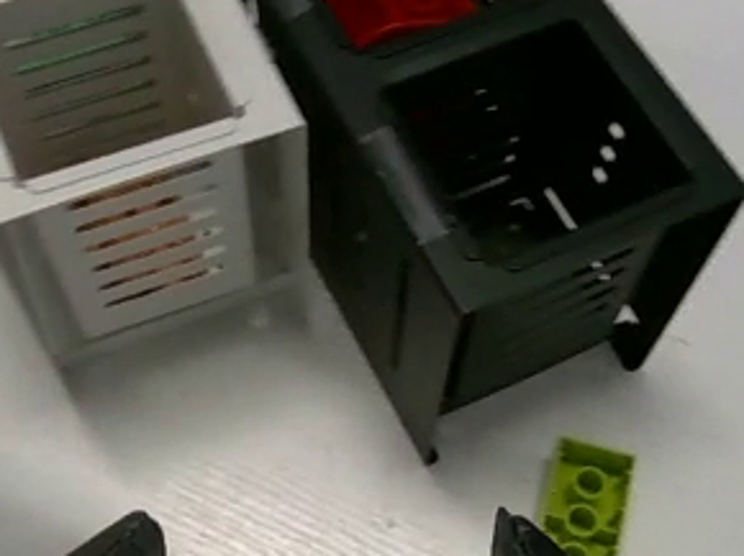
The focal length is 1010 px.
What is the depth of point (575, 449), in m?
0.399
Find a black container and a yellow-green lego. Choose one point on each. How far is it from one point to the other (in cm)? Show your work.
Black container: pixel (524, 201), depth ≈ 43.7 cm
Yellow-green lego: pixel (586, 500), depth ≈ 39.1 cm
Offset across the image ≈ 12.8 cm
Depth offset = 43.7 - 39.1 = 4.6 cm
Total distance = √(offset across the image² + depth offset²) = √(12.8² + 4.6²) = 13.6 cm
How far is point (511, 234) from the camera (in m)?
0.434
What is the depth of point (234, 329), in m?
0.440
